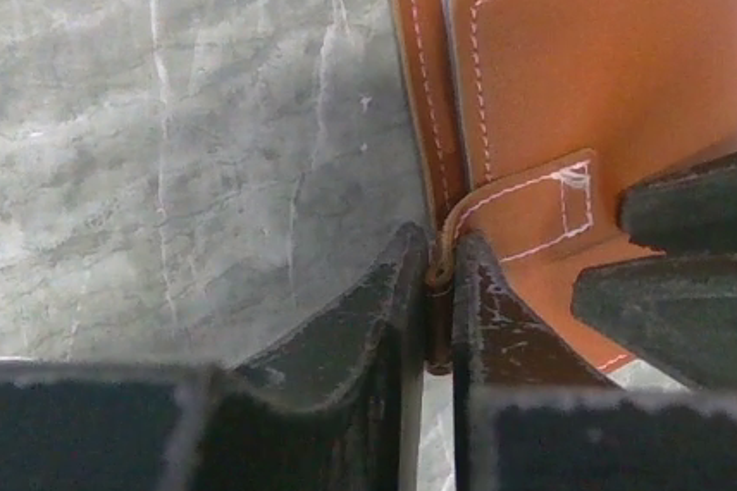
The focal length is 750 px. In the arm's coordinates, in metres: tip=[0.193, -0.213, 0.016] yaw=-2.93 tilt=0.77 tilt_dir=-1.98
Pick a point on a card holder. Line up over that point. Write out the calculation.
Card holder: at (575, 18)
Going straight down, the gripper lands at: (416, 218)
Gap right in the image ≈ 0.023 m
Gap up in the image ≈ 0.044 m
Image right, in the arm's axes = (cos(yaw), sin(yaw)) = (cos(-2.93), sin(-2.93)) = (-0.978, -0.210)
Image up, in the arm's axes = (-sin(yaw), cos(yaw)) = (0.210, -0.978)
Move = gap right × image right + gap up × image up = 0.023 × (-0.978, -0.210) + 0.044 × (0.210, -0.978) = (-0.013, -0.048) m
Goal = tip + move = (0.193, -0.213) + (-0.013, -0.048) = (0.180, -0.261) m
Length of the move = √((-0.013)² + (-0.048)²) = 0.050 m
Lined up to begin with (within 0.02 m)? 0.050 ≥ 0.02, so no
